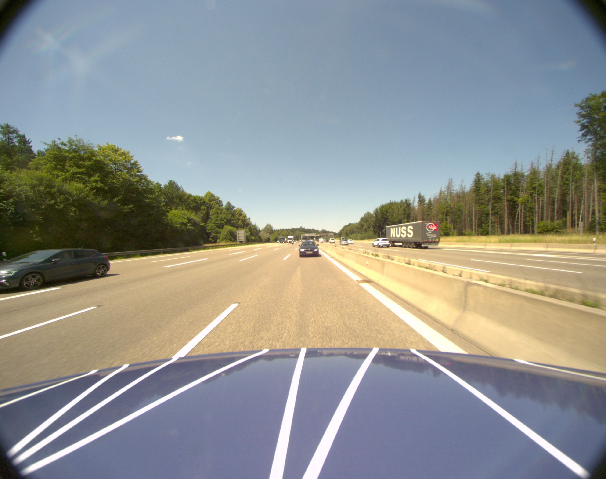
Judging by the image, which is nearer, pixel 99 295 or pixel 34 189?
pixel 99 295

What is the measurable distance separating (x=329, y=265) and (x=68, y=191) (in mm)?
26730

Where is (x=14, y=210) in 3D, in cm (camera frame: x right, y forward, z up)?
(-2433, 1787, 262)

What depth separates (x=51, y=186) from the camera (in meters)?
20.6

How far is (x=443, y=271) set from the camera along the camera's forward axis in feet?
35.1

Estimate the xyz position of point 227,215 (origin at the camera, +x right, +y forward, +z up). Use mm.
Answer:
(-28660, 79331, 9857)

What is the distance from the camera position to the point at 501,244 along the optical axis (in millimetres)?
27730

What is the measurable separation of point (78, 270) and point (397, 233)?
39478 millimetres

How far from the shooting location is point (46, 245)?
65.6 feet

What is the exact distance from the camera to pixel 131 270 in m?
13.7

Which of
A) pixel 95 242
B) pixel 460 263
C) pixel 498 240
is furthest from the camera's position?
pixel 498 240

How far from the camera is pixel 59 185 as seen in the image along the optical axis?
68.8ft

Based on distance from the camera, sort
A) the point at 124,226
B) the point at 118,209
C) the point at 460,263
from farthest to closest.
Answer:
the point at 124,226, the point at 118,209, the point at 460,263

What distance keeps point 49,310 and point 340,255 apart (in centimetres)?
1354

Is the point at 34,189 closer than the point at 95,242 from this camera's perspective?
Yes

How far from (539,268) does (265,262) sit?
16.2 metres

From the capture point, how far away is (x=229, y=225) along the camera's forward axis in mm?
78831

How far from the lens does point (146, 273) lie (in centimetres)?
1218

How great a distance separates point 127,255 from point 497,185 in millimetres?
95237

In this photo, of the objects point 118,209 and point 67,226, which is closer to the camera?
point 67,226

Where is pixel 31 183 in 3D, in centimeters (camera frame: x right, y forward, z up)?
(-2440, 1903, 524)

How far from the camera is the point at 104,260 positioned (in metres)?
10.5

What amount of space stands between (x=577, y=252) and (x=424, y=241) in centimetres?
1309
